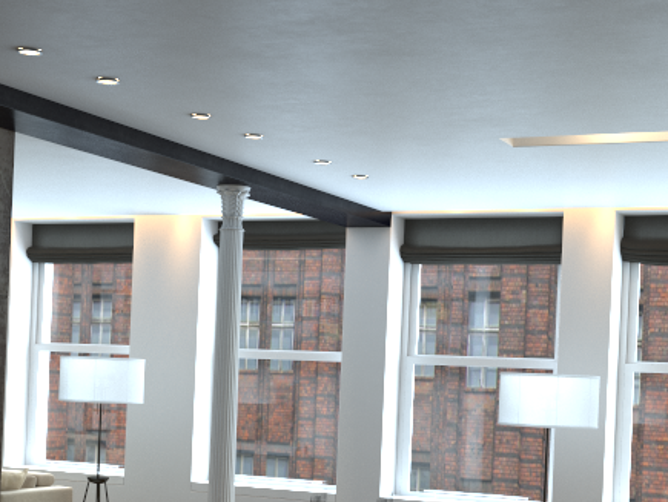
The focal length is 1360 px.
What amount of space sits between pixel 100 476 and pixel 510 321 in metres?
3.63

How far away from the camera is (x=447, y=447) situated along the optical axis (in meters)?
11.2

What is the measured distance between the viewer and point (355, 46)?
5689 millimetres

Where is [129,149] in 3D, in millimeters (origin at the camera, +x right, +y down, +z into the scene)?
(-1169, -575, 7850)

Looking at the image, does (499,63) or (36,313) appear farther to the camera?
(36,313)

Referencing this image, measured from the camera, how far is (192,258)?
1200 cm

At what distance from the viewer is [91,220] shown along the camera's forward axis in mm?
12566

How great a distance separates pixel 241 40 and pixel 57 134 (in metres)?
2.11

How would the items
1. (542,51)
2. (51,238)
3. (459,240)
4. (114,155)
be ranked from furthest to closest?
1. (51,238)
2. (459,240)
3. (114,155)
4. (542,51)

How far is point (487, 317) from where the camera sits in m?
11.2

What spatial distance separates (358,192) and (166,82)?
3675 mm

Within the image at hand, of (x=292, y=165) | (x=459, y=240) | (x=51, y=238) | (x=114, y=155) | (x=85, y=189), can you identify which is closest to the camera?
(x=114, y=155)

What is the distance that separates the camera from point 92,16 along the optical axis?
536cm

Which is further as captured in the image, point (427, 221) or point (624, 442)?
point (427, 221)

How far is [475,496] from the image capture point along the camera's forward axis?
36.3 ft

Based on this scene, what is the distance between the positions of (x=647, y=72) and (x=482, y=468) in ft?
18.7

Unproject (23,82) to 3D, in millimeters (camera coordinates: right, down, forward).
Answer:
(-1492, -807, 6618)

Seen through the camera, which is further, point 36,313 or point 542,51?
point 36,313

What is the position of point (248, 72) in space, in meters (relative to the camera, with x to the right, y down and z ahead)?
(-0.39, -0.80, 6.24)

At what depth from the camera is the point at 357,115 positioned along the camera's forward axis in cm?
715

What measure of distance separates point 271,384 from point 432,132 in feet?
16.0

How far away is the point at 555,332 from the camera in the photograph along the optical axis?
1096 centimetres

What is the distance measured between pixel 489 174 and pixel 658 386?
2.69m
